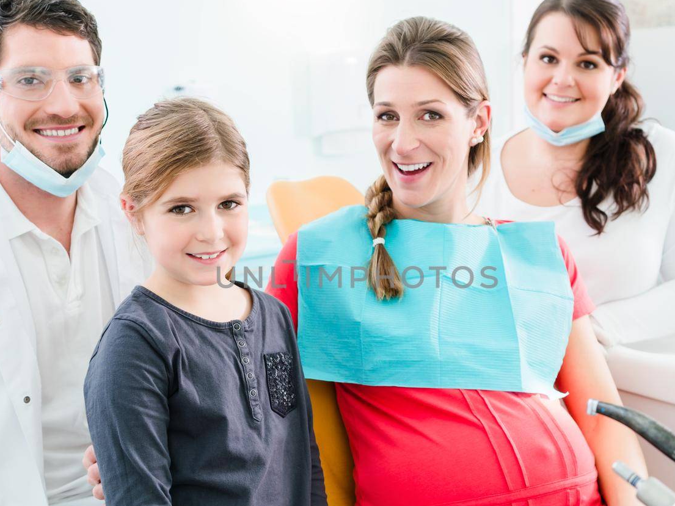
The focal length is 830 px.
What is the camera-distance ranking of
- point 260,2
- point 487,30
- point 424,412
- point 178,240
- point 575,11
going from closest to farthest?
point 178,240 → point 424,412 → point 575,11 → point 260,2 → point 487,30

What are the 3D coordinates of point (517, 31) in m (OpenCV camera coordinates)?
(0.82, -1.00, 3.77)

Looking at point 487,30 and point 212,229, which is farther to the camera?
point 487,30

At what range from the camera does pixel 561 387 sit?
1.50 meters

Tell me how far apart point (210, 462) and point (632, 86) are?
150cm

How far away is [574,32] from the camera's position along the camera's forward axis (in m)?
1.90

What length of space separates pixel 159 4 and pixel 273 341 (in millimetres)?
2101

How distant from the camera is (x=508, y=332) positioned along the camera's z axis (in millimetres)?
1411

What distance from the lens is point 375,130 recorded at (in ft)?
4.69

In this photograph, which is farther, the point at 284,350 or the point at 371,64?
the point at 371,64

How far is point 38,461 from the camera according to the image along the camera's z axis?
134cm

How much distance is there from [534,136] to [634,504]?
1.05m

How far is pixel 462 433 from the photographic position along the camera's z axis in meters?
1.29

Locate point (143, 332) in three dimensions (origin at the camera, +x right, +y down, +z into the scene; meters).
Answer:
(-0.24, 0.10, 1.04)

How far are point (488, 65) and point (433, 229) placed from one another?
8.47 feet

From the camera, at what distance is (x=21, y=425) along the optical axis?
4.38 feet

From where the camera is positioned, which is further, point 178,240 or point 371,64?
point 371,64

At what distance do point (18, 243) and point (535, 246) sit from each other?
0.91m

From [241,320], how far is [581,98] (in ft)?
3.74

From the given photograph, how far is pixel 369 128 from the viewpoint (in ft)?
11.3

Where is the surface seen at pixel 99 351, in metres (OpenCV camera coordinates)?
(-0.30, 0.12, 1.05)

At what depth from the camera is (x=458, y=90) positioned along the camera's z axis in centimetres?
141

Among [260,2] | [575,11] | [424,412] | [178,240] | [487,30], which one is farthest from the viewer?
[487,30]
